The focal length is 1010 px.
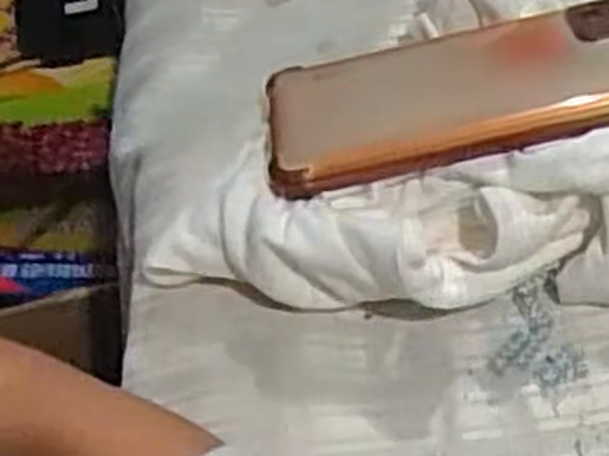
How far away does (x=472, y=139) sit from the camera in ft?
1.106

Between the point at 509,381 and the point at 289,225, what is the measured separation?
3.50 inches

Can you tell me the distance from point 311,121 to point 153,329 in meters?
0.092

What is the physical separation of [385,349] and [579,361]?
66 millimetres

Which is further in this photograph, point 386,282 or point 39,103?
point 39,103

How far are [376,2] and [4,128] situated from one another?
48.3cm

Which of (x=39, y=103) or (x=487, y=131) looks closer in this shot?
(x=487, y=131)

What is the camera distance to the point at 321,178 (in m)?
0.341

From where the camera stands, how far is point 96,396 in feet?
0.992

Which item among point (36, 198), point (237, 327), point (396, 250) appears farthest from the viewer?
point (36, 198)

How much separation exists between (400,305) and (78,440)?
0.384 feet

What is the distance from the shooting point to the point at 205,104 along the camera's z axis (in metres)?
0.427

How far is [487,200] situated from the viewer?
32.9 centimetres

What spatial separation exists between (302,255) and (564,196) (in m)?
0.089

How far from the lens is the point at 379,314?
35.3 cm

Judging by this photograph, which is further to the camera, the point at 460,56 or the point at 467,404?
the point at 460,56

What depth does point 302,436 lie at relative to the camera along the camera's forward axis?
330 millimetres

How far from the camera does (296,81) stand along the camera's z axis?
0.391m

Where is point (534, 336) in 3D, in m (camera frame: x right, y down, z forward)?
(0.077, 0.037, 0.337)

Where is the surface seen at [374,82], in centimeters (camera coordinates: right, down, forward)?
(2.7, -5.5, 38.2)

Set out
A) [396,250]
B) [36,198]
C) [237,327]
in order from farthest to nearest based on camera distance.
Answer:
[36,198], [237,327], [396,250]

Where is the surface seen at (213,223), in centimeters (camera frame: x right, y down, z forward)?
(-3.0, -0.1, 35.1)

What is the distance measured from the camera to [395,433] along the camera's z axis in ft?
1.073
